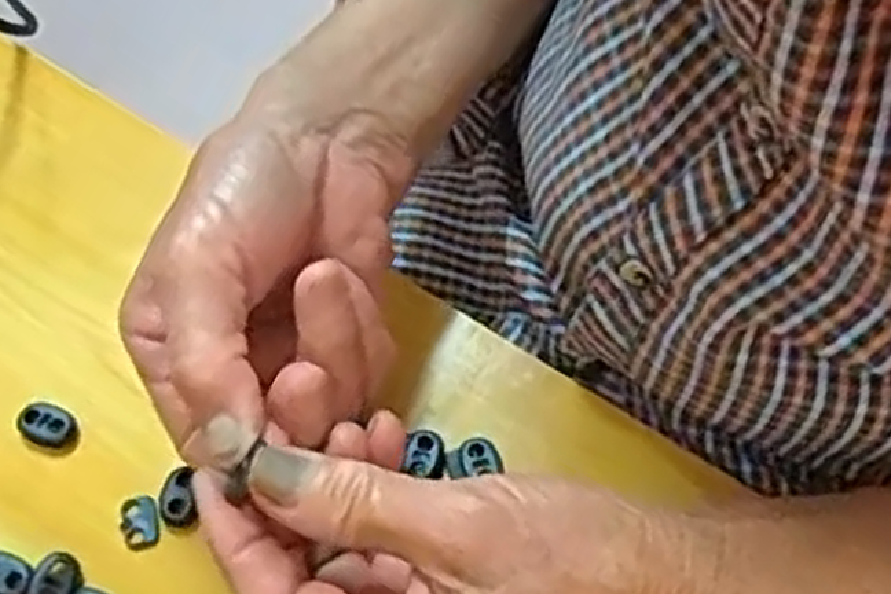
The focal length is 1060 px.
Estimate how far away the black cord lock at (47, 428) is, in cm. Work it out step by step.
Endpoints: (16, 429), (79, 429)
Actual span ≈ 2.3 cm
Apparent span = 79 − 16 = 63 px
Depth = focal length × actual span ÷ apparent span = 1060 × 2.3 ÷ 63 = 38.7 cm
